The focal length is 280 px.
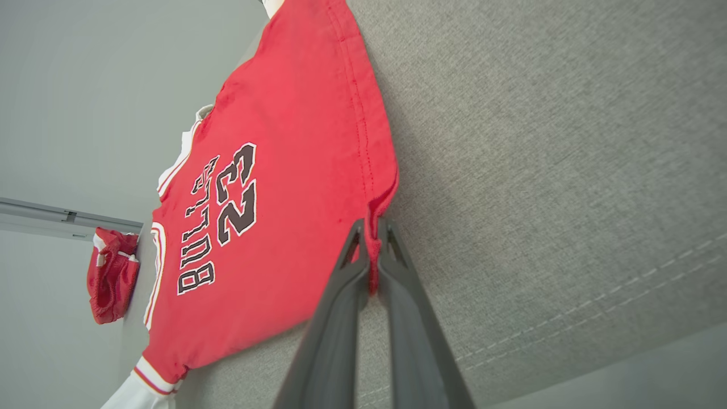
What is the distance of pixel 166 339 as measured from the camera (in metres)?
0.267

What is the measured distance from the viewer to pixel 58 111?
2.311 feet

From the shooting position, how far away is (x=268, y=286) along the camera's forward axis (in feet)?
0.657

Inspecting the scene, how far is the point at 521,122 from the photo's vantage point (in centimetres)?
12.8

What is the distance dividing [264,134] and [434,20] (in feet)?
0.532

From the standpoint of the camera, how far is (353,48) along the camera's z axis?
0.188m

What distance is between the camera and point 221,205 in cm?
28.3

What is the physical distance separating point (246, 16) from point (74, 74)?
1.472 ft

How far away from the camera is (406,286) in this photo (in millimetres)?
73

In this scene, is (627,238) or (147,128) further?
(147,128)

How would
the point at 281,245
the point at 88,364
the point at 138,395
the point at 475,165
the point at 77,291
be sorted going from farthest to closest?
1. the point at 77,291
2. the point at 88,364
3. the point at 138,395
4. the point at 281,245
5. the point at 475,165

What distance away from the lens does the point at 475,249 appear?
135mm

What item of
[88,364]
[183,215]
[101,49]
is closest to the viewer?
[183,215]

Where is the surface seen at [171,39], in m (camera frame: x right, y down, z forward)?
(-0.471, -0.403, 0.670)

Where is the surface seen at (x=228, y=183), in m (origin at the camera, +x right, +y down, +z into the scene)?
(-0.136, -0.020, 0.281)

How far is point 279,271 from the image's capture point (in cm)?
19.5

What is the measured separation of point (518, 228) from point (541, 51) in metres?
0.082

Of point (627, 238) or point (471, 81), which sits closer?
point (627, 238)

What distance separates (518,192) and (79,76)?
3.270 ft

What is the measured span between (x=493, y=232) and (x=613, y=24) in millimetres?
100

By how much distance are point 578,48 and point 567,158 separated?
0.048 meters

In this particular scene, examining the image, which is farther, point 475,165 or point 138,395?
point 138,395

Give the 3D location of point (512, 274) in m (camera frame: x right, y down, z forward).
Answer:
(0.068, 0.032, 0.127)
